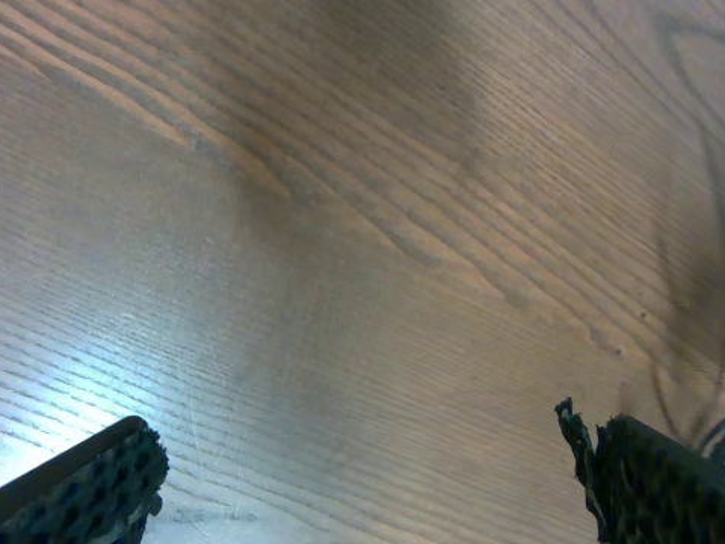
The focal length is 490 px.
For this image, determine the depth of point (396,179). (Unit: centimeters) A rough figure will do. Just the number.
31

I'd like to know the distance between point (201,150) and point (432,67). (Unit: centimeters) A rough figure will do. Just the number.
15

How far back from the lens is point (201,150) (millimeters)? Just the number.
274

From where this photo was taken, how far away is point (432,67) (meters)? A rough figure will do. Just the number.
0.31

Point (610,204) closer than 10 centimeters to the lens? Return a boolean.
False

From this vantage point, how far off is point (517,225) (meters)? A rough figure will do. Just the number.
0.33

